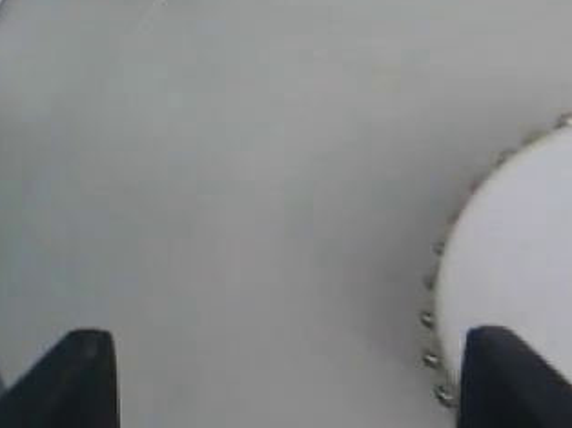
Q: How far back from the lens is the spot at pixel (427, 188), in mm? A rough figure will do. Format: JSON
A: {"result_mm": 462}
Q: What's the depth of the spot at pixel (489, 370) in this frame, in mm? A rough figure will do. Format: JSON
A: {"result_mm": 105}
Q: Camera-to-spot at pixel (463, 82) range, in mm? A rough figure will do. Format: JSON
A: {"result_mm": 476}
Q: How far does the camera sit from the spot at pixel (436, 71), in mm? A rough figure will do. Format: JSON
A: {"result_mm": 495}
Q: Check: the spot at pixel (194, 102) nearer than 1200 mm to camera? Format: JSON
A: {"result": true}
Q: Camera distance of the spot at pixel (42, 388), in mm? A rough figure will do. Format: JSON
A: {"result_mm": 98}
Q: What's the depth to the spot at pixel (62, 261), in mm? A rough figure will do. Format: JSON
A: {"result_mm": 694}
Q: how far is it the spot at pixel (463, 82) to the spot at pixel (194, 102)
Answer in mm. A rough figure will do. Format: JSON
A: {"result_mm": 249}
